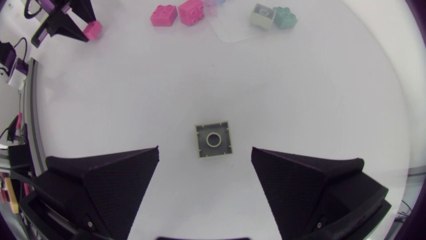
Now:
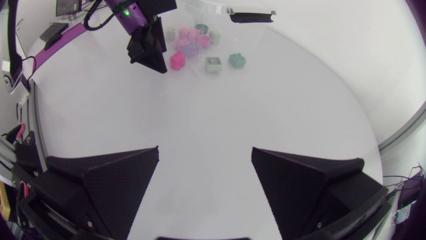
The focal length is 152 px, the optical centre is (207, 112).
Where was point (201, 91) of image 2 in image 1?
[225, 63]
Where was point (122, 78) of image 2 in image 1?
[113, 43]
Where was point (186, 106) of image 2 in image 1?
[196, 89]
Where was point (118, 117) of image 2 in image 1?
[101, 102]
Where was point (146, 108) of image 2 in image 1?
[135, 90]
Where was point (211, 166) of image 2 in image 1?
[222, 196]
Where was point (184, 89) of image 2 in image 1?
[198, 58]
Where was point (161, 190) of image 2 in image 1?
[150, 214]
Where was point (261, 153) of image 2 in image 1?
on the gripper
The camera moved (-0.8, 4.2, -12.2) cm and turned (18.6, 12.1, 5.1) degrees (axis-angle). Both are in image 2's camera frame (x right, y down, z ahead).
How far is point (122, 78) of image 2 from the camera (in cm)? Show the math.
Match in image 1: (113, 43)
Lens distortion: too large to triangulate
Estimated depth ≈ 30.6 cm
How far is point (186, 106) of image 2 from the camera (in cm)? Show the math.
Match in image 1: (196, 89)
Lens distortion: small
With the camera's turn undone = (196, 89) rotated by (-18.6, -12.1, -5.1) degrees = (162, 142)
Shift in y = 142 − 106 = 36 px
Pixels from centre = 142 − 112 = 30 px
Depth = (focal length × move down − pixels from centre × move ahead) ÷ shift = (152 × 4.2 − 30 × (-12.2)) ÷ 36 = (638.4 − (-366)) ÷ 36 = 1004.4 ÷ 36 = 27.9 cm
